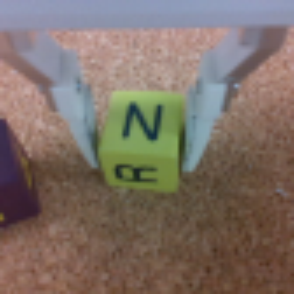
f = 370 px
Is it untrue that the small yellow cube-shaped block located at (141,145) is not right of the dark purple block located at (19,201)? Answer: yes
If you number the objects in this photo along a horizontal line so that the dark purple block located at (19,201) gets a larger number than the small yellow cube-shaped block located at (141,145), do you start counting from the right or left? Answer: right
